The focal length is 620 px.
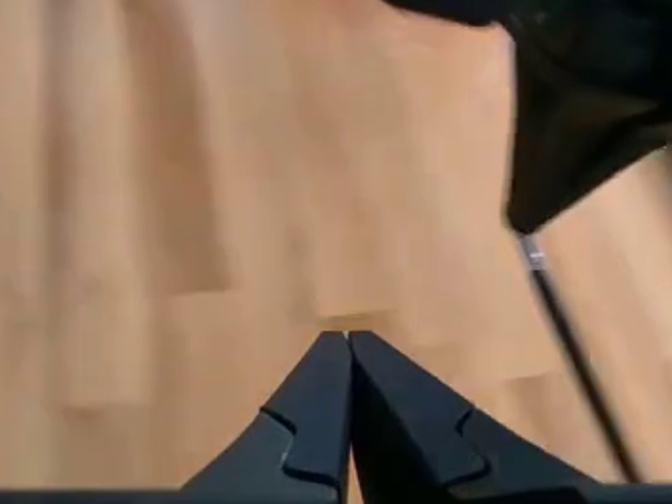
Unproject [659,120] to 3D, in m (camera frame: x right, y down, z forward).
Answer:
(0.096, -0.039, 0.190)

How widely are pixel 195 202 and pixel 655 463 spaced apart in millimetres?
269

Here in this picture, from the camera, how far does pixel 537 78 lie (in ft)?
0.644

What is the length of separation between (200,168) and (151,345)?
0.337 feet

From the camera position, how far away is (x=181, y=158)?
12.99 inches

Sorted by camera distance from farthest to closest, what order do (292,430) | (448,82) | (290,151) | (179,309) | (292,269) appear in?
(448,82), (290,151), (292,269), (179,309), (292,430)

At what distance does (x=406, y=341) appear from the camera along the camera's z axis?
1.034 feet

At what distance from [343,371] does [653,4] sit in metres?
0.139

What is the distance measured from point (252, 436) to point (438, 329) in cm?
26.4

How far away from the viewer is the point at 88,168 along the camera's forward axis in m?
0.312

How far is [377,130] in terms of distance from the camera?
14.78 inches

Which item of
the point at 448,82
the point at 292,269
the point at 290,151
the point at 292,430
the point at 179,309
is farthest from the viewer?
the point at 448,82

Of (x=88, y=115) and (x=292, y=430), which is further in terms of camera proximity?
(x=88, y=115)

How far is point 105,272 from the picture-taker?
0.289 metres

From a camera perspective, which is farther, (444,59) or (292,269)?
(444,59)

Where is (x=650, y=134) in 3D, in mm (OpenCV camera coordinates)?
(97, -37, 197)

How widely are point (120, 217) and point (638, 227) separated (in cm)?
30.9

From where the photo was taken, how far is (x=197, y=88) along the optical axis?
0.355 m

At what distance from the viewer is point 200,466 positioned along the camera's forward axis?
0.859 ft

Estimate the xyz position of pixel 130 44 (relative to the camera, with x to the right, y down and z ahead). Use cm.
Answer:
(-12.2, -12.3, 35.7)

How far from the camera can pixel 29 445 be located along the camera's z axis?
9.71 inches

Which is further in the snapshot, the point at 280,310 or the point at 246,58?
the point at 246,58
